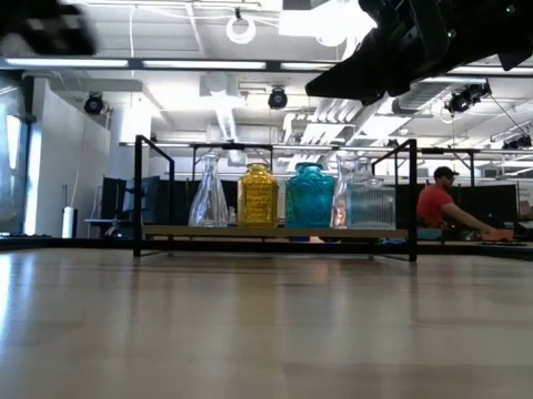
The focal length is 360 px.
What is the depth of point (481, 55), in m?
0.357
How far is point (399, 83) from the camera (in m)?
0.379
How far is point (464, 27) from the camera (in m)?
0.336
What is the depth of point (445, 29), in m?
0.273
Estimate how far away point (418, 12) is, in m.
0.272
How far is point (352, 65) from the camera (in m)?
0.352
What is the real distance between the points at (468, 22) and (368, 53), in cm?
9.4
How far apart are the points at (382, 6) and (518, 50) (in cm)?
13.8
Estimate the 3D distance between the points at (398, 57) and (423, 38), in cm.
5.6
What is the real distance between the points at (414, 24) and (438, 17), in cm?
1.7
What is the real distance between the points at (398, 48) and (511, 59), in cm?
13.5
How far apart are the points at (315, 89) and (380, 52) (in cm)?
6.6
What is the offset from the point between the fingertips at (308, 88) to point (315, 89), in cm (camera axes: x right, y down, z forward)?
0.7, 0.3, -0.5
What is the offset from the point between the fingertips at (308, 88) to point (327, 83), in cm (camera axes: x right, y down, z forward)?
1.7, -0.2, -0.9
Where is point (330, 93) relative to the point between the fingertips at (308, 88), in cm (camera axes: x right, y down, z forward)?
2.2, 0.6, -0.1
